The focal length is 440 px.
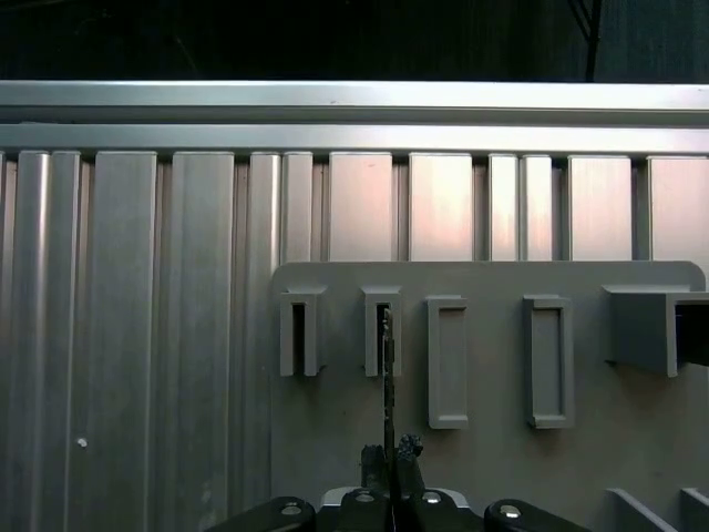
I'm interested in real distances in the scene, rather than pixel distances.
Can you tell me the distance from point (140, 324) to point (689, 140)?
0.285 meters

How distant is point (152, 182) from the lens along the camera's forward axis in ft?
0.710

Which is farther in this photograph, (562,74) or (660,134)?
(562,74)

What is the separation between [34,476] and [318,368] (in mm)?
153

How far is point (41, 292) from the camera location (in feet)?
0.705

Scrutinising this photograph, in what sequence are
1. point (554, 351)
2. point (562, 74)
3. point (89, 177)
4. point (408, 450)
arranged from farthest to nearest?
point (562, 74) > point (89, 177) > point (554, 351) > point (408, 450)

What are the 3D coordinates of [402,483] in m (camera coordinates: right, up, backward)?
(0.015, -0.062, -0.128)

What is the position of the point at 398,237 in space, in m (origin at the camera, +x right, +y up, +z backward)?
(0.022, 0.017, -0.216)

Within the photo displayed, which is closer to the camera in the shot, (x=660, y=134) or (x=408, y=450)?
(x=408, y=450)

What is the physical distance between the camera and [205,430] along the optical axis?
213 millimetres

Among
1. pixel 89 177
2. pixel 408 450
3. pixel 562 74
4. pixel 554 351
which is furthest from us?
pixel 562 74

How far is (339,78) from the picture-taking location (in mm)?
1014

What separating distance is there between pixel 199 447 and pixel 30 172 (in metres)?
0.160

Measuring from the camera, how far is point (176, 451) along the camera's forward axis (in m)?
0.213

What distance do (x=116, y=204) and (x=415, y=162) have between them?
0.149 metres

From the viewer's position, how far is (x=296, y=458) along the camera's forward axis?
0.207 metres

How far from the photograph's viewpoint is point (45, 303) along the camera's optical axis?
215 mm

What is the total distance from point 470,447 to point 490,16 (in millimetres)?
1096

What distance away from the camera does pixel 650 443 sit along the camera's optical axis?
0.205 metres

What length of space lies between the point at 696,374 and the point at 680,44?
118.9 cm

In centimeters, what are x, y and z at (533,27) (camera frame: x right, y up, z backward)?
(42.3, 57.4, -101.9)

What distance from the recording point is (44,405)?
8.39 inches
